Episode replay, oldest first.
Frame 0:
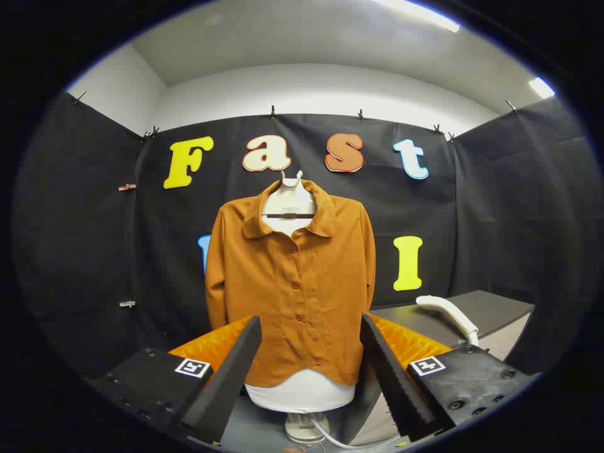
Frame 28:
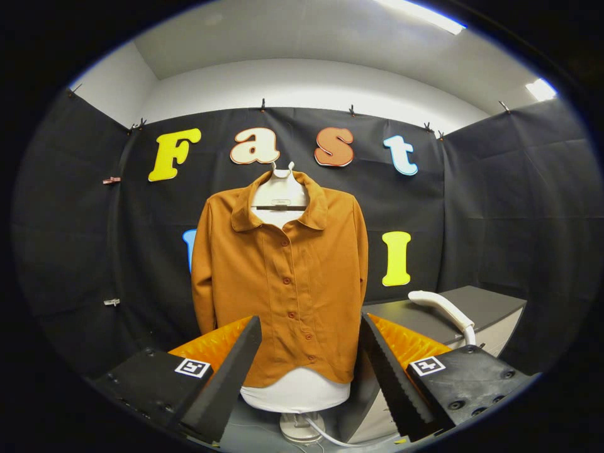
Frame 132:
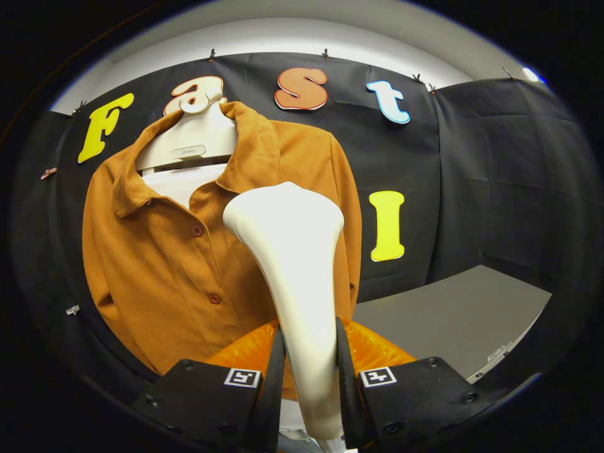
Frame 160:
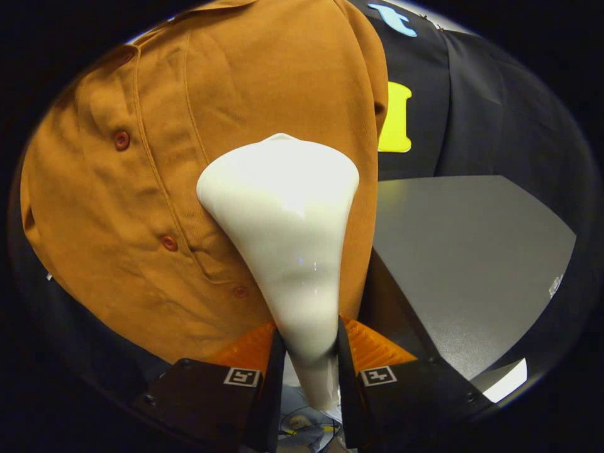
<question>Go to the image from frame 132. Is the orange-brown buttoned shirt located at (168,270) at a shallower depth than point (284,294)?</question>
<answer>nope</answer>
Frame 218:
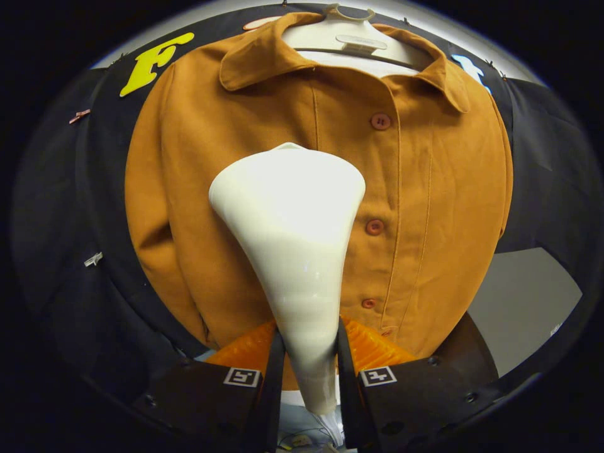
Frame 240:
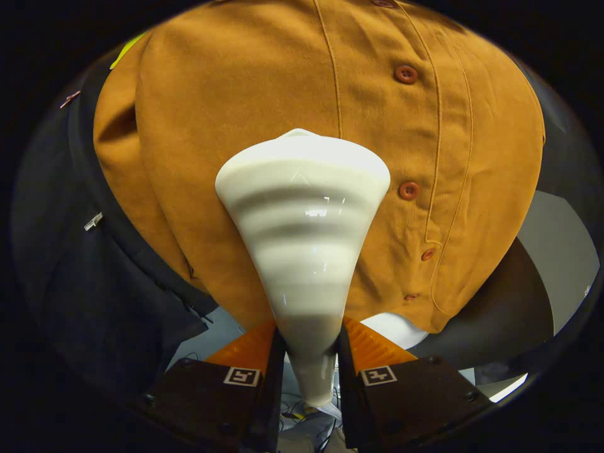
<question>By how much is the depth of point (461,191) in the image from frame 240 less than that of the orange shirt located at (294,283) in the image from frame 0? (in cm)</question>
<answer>34.8 cm</answer>
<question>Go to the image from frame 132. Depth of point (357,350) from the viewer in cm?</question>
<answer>8.6 cm</answer>
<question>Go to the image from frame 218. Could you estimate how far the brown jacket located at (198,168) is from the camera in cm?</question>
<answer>13.5 cm</answer>
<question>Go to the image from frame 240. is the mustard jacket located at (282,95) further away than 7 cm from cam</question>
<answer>yep</answer>
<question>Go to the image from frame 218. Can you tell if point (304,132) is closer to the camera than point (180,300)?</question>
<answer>yep</answer>
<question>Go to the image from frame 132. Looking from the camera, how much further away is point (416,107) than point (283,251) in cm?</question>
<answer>65.0 cm</answer>
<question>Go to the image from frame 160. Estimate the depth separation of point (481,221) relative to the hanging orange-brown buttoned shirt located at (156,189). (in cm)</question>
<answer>10.1 cm</answer>
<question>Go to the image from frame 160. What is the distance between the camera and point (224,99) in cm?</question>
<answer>9.7 cm</answer>
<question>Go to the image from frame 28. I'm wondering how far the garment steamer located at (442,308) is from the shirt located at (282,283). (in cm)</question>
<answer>44.1 cm</answer>
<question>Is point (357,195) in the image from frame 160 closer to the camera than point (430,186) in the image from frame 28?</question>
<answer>yep</answer>
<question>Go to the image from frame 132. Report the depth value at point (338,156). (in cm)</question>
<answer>27.0 cm</answer>
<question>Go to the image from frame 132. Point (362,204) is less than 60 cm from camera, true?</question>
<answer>nope</answer>
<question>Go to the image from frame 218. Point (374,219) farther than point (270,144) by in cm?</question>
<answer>2.6 cm</answer>
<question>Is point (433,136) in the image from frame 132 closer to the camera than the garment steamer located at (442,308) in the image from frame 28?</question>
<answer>nope</answer>
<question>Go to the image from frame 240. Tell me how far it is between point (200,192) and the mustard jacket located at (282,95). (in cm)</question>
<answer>8.7 cm</answer>
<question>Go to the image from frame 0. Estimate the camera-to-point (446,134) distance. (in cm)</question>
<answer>108.0 cm</answer>
